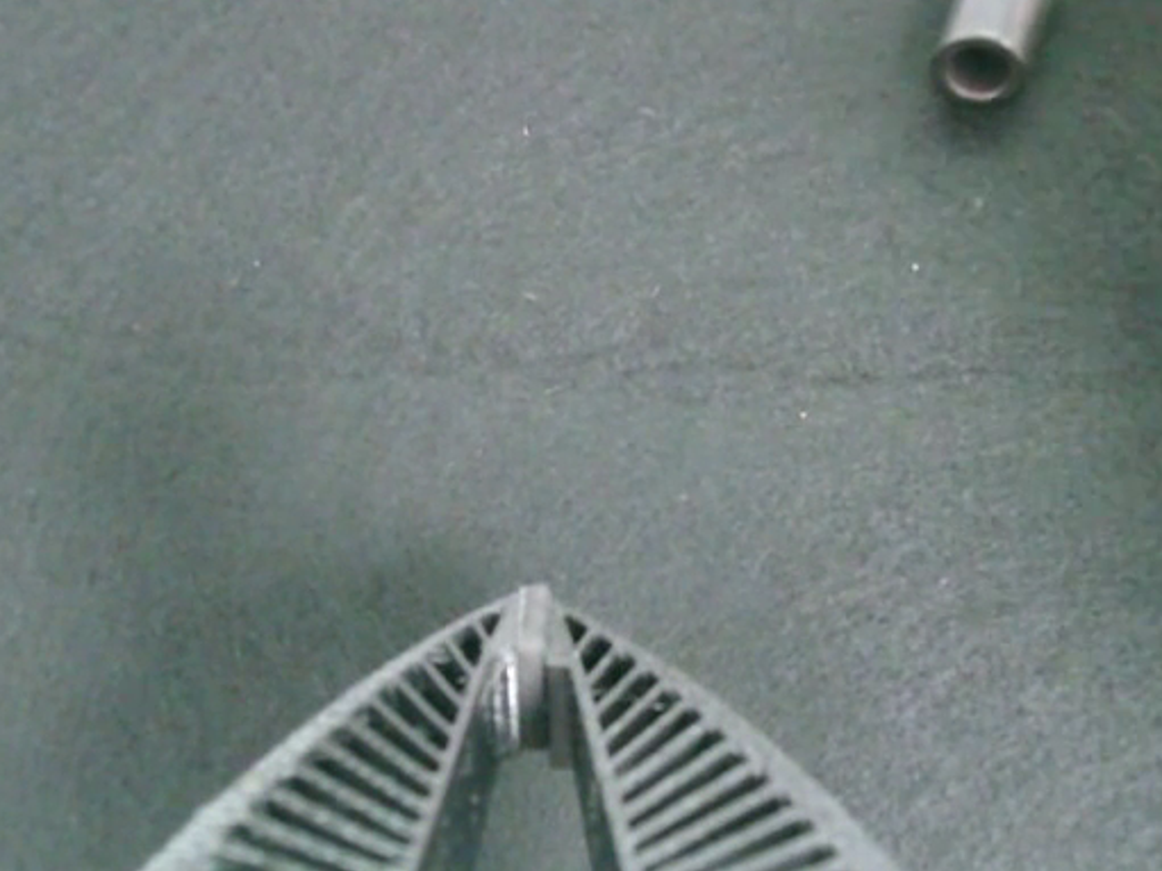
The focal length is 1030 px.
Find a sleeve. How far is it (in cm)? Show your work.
Position in the image: (999, 35)
Edges: (951, 6), (1038, 38)
Span in the image = sqrt((1038 - 951)^2 + (38 - 6)^2) = 93 px
True span ≈ 1.6 cm
Distance from the camera = focal length * true span / span in the image = 1030 * 1.6 / 93 = 17.7 cm
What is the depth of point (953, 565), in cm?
16.2
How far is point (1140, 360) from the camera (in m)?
0.17
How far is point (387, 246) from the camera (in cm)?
20.0
